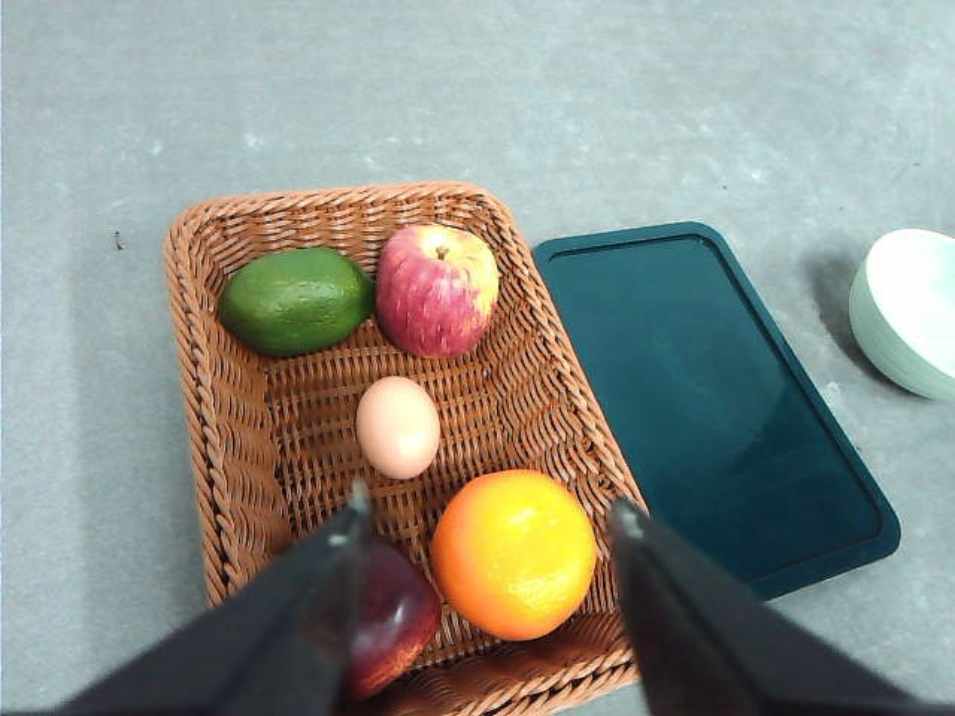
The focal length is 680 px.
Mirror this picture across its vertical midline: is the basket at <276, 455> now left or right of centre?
Right.
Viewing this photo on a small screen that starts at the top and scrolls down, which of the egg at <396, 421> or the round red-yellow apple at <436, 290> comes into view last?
The egg.
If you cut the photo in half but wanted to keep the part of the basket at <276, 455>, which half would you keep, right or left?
Left.
